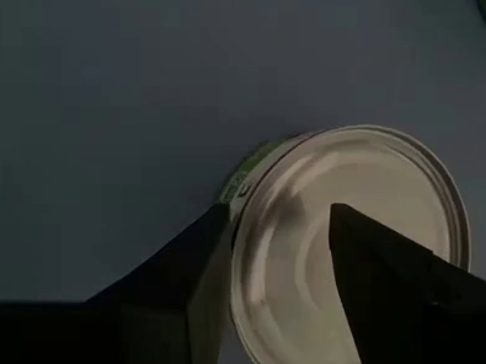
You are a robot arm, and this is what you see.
The image puts the silver-lidded can seen at (359,166) at a depth of 12.3cm.
The lateral and vertical move bringing the gripper in line with the silver-lidded can seen at (359,166) is 2.6cm right and 0.8cm up.
